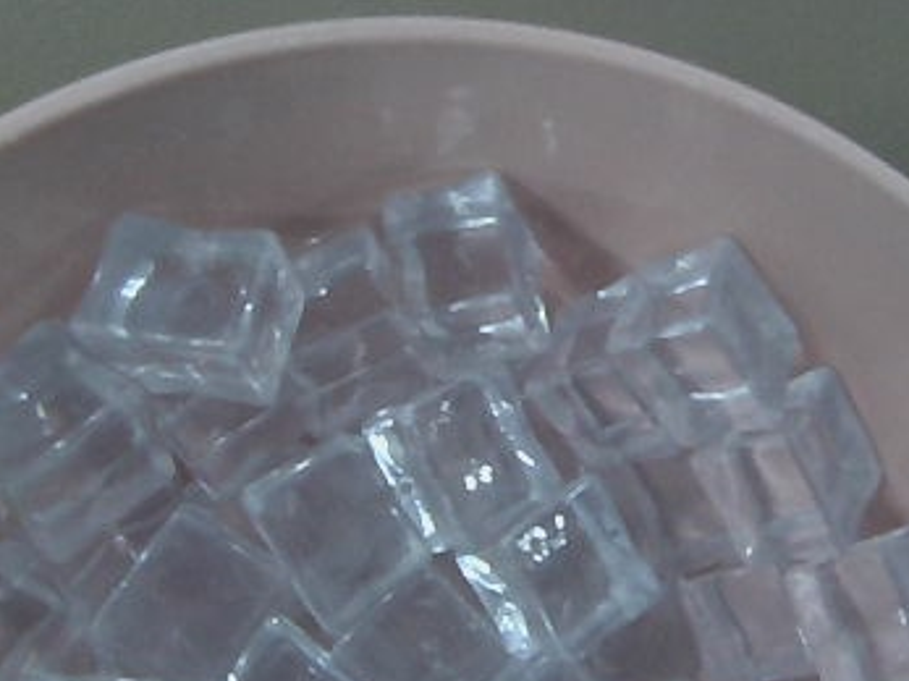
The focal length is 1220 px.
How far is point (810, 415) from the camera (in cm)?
19.1
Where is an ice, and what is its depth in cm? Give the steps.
Pixel: (184, 307)
Edges: (85, 295), (296, 322)
Apparent span = √((296 − 85)² + (322 − 295)²) = 213 px
True span ≈ 2.9 cm
Depth = focal length × true span ÷ apparent span = 1220 × 2.9 ÷ 213 = 16.6 cm
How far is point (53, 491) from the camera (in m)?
0.172
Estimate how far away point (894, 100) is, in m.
0.281
